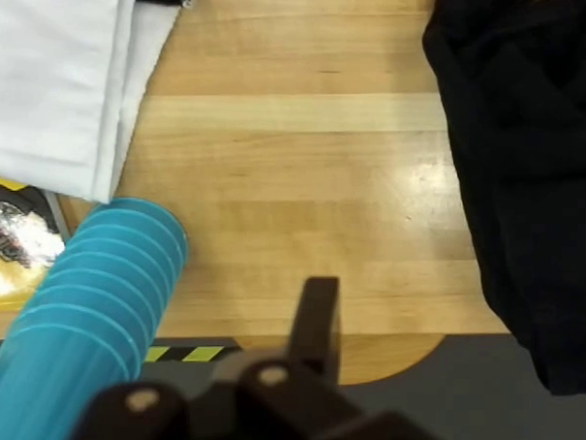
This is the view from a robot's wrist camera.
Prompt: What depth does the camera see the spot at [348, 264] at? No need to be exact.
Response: 0.53 meters

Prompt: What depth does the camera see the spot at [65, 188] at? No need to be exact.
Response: 0.50 meters

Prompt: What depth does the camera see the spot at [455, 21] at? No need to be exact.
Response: 0.38 meters

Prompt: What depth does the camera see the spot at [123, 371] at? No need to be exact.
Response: 0.40 meters

